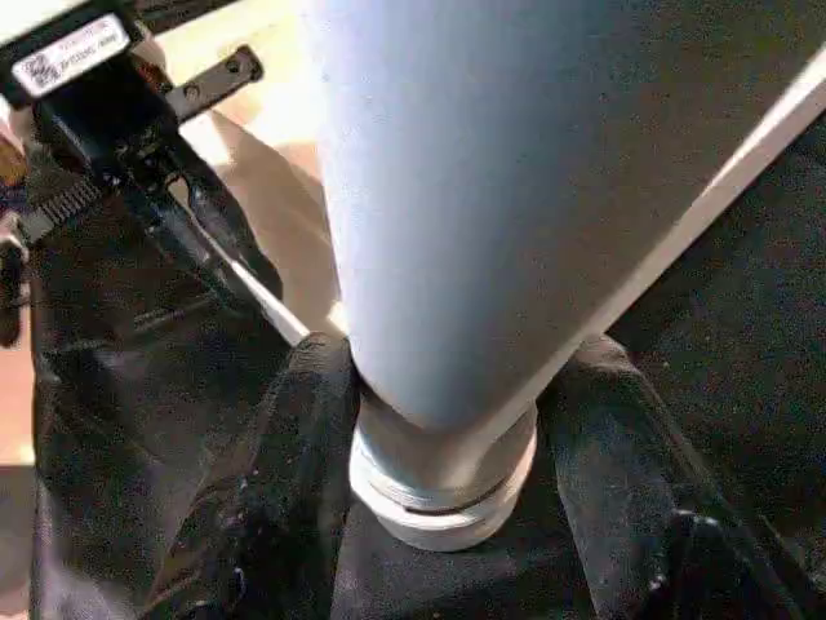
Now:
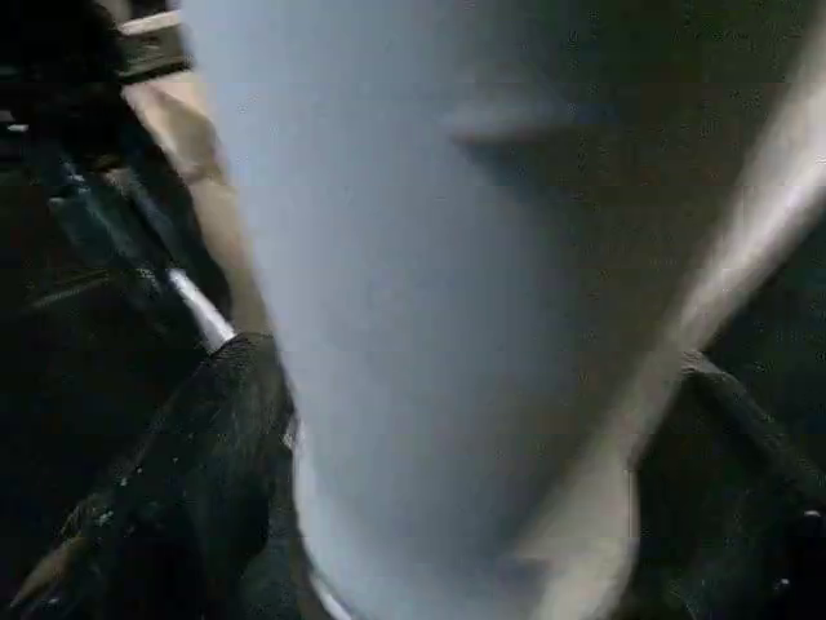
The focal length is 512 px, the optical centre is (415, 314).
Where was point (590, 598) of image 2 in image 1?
out of view
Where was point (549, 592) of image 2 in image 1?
out of view
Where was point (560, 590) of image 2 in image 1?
out of view
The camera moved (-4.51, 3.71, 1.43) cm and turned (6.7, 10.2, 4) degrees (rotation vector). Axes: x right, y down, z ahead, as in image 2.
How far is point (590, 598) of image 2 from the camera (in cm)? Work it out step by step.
Same point in image 1: out of view, so can't triangulate
Depth by eye ≈ 7.5 cm
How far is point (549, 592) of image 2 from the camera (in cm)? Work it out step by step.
Same point in image 1: out of view, so can't triangulate
Depth by eye ≈ 7.4 cm
